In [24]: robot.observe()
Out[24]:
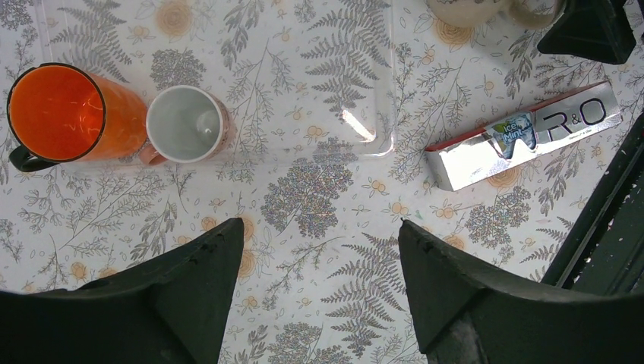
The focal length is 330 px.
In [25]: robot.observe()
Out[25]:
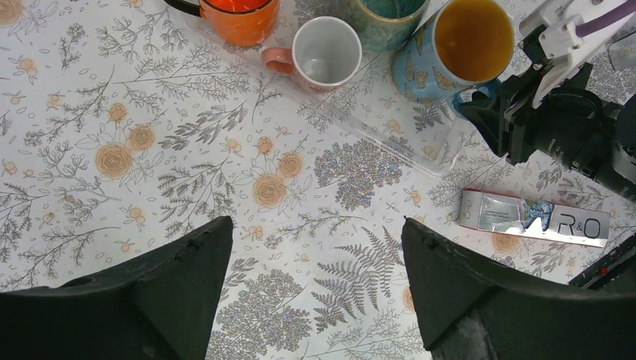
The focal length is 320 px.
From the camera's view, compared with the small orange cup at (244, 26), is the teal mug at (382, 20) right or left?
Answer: right
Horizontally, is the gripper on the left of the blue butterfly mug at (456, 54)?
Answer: yes
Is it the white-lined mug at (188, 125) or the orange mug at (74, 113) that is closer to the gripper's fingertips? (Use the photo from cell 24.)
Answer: white-lined mug
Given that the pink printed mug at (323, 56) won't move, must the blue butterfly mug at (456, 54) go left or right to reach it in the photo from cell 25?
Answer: left
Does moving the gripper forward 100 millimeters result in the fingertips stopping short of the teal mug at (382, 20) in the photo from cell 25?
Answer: yes
